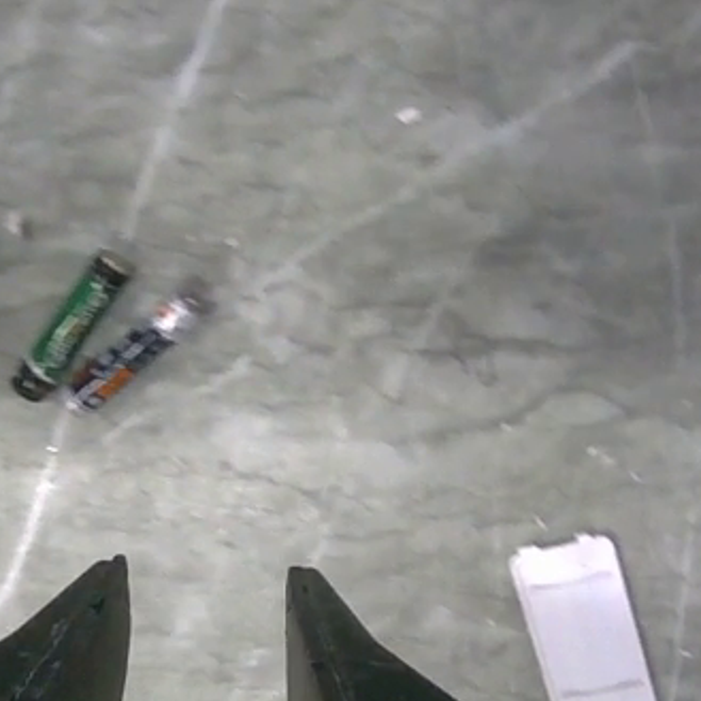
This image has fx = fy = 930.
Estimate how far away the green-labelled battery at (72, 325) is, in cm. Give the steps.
Actual size: about 4.4 cm
Edge pixels: (24, 397), (119, 256)
Size in pixels = sqrt((119 - 24)^2 + (397 - 256)^2) = 170 px
Depth = focal length * actual size / size in pixels = 930 * 4.4 / 170 = 24.1 cm
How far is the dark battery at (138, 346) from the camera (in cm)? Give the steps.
Actual size: about 4.6 cm
Edge pixels: (69, 406), (207, 288)
Size in pixels = sqrt((207 - 69)^2 + (406 - 288)^2) = 182 px
Depth = focal length * actual size / size in pixels = 930 * 4.6 / 182 = 23.5 cm
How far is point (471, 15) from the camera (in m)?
0.191
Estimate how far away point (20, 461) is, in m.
0.253
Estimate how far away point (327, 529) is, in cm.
23.5
